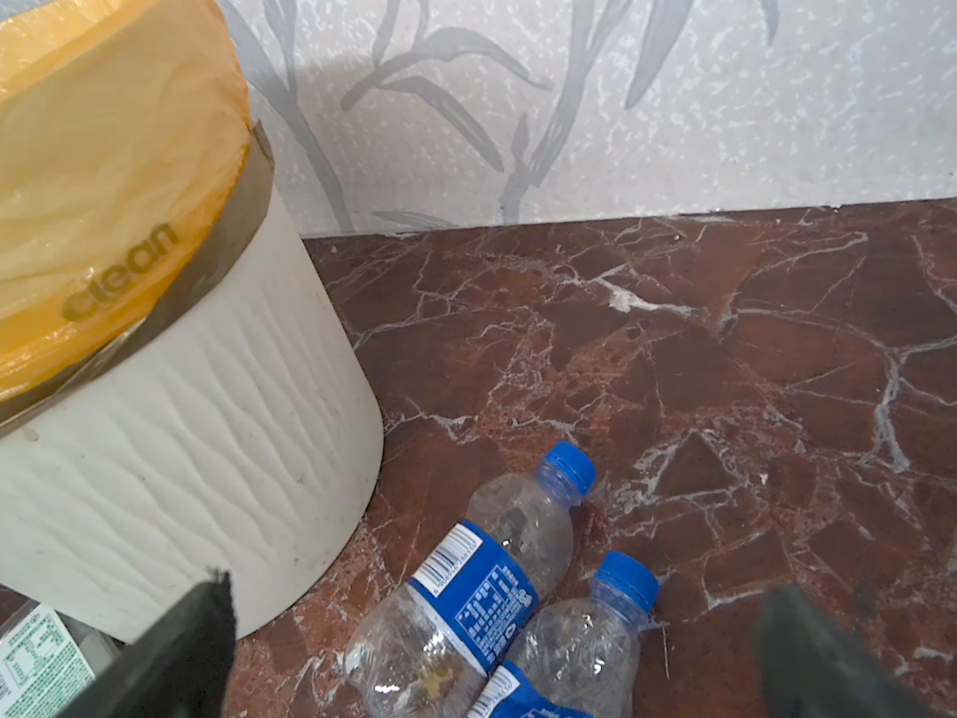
**Question:** left or right for the bottle at (435, 635)
Reply in plain English.
**Answer:** With the gripper as reference, the bottle at (435, 635) sits to the left.

**Question:** find the forward offset of the bottle at (435, 635) from the fingertips along the gripper's pointing direction
I need it in cm. Reply in plain English.
**Answer:** In the pointing direction, the distance still to close between the jaws and the bottle at (435, 635) is 11.4 centimetres.

**Question:** Quick one: fingertip distance to the white label at (31, 675) (cm)? Reply in plain English.
**Answer:** The Euclidean distance from the gripper fingertips to the white label at (31, 675) is 38.9 centimetres.

